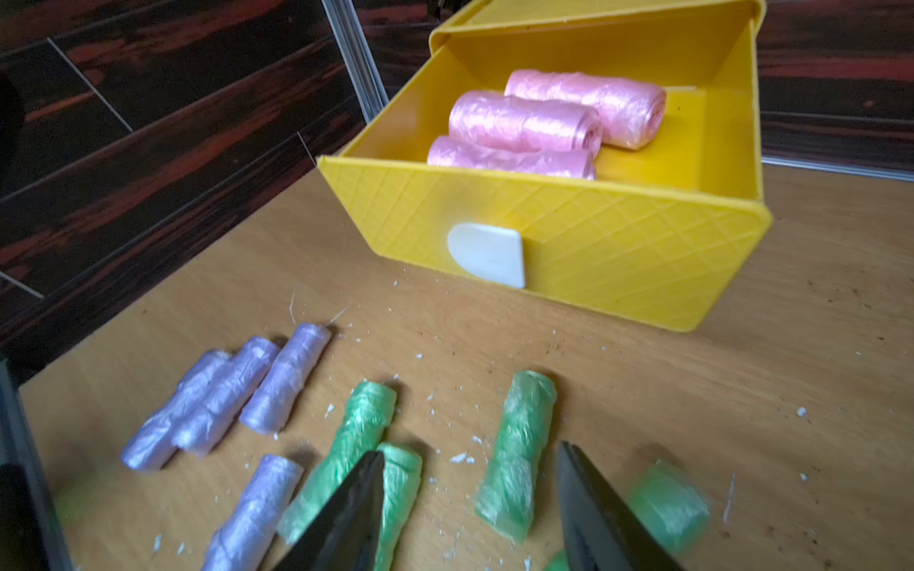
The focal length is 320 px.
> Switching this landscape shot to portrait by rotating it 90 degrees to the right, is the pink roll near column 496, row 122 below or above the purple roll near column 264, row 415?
below
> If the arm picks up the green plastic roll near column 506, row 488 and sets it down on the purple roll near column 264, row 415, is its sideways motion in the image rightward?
no
